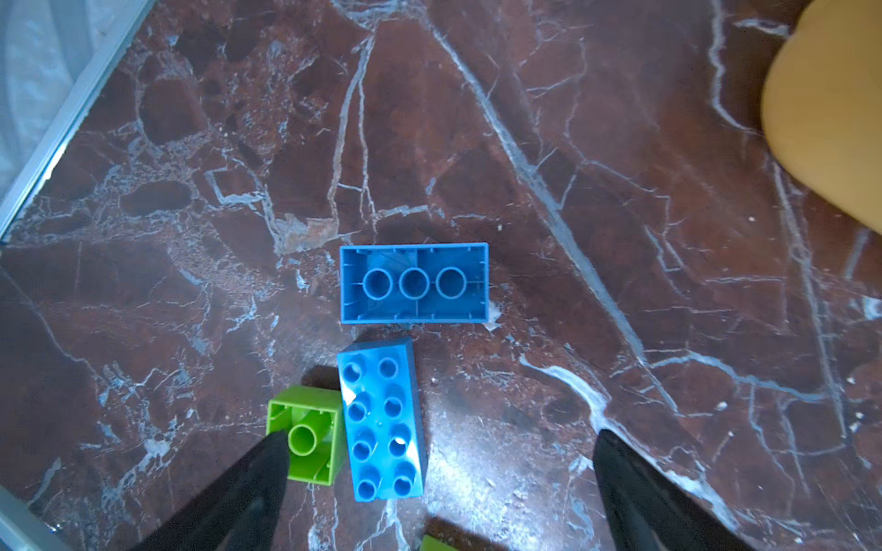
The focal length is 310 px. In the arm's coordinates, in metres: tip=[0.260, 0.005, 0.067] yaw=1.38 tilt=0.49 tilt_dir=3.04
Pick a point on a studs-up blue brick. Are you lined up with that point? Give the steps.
Studs-up blue brick: pixel (381, 419)
Going straight down, the gripper lands at: (442, 384)
Error right in the picture ≈ -0.027 m
Error up in the picture ≈ -0.009 m
Picture right, in the arm's axes = (cos(yaw), sin(yaw)) = (cos(1.38), sin(1.38)) = (0.190, 0.982)
Picture up, in the arm's axes = (-sin(yaw), cos(yaw)) = (-0.982, 0.190)
Move = error right · picture right + error up · picture up = -0.027 · (0.190, 0.982) + (-0.009) · (-0.982, 0.190) = (0.004, -0.028) m
Target = tip + move = (0.260, 0.005) + (0.004, -0.028) = (0.264, -0.023) m
Length of the move = √(0.004² + (-0.028)²) = 0.028 m
Lined up (within 0.02 m)? 0.028 ≥ 0.02, so no
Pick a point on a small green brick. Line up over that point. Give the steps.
Small green brick: pixel (308, 436)
Going straight down, the gripper lands at: (442, 384)
Error right in the picture ≈ -0.062 m
Error up in the picture ≈ -0.019 m
Picture right, in the arm's axes = (cos(yaw), sin(yaw)) = (cos(1.38), sin(1.38)) = (0.190, 0.982)
Picture up, in the arm's axes = (-sin(yaw), cos(yaw)) = (-0.982, 0.190)
Move = error right · picture right + error up · picture up = -0.062 · (0.190, 0.982) + (-0.019) · (-0.982, 0.190) = (0.007, -0.064) m
Target = tip + move = (0.260, 0.005) + (0.007, -0.064) = (0.267, -0.059) m
Length of the move = √(0.007² + (-0.064)²) = 0.064 m
Lined up before the move (within 0.02 m)? 0.064 ≥ 0.02, so no
